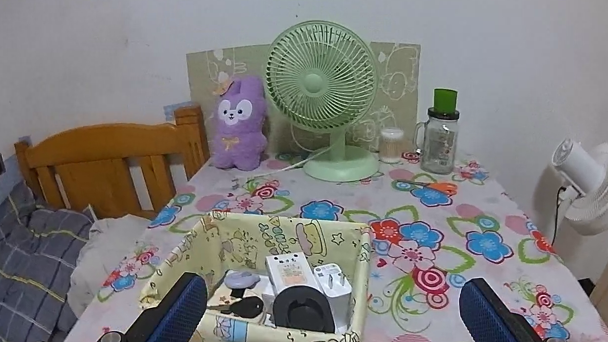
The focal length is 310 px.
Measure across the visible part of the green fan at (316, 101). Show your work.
Physical size ≈ 19.4 cm
Edges: (272, 101), (372, 101)
Size in the image = 372 − 272 = 100 px
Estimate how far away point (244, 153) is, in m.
0.70
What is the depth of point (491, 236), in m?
0.46
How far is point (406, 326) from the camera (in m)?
0.32
